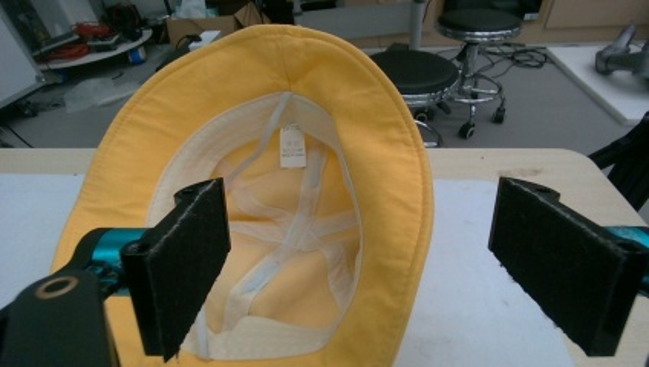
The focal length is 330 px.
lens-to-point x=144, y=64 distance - 2377 millimeters
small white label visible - yes
